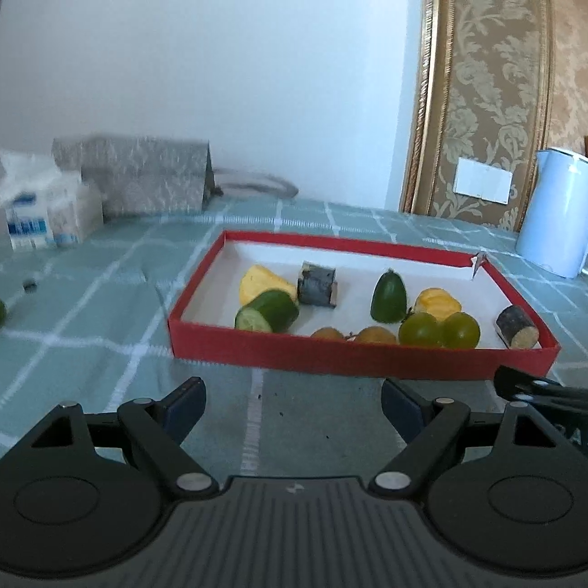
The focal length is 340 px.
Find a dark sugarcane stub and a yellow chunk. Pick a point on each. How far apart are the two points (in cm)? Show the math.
Dark sugarcane stub: at (317, 285), depth: about 28.6 cm
Yellow chunk: at (262, 283), depth: about 28.3 cm
Difference across the image: about 4.6 cm
Depth difference = 28.6 - 28.3 = 0.3 cm
Straight-line distance = sqrt(difference across the image^2 + depth difference^2) = sqrt(4.6^2 + 0.3^2) = 4.6 cm
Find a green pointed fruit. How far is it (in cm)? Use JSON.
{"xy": [387, 296], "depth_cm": 28.7}
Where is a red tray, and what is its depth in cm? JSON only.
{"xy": [360, 355], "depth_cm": 22.1}
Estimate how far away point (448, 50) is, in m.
0.552
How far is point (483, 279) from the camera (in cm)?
37.0
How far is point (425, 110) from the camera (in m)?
0.626
